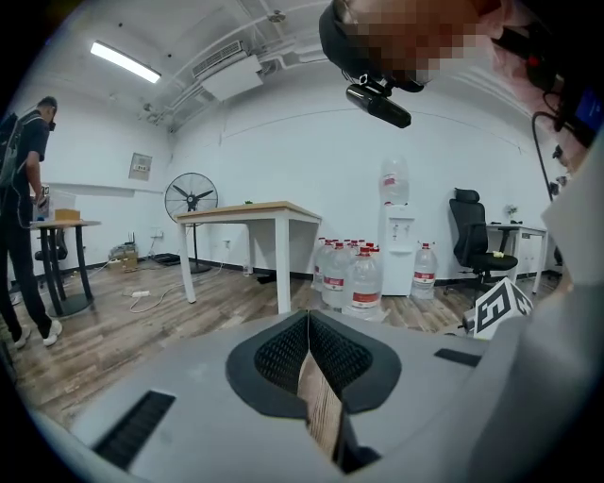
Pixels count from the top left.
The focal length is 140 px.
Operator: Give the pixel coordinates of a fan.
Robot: (191, 199)
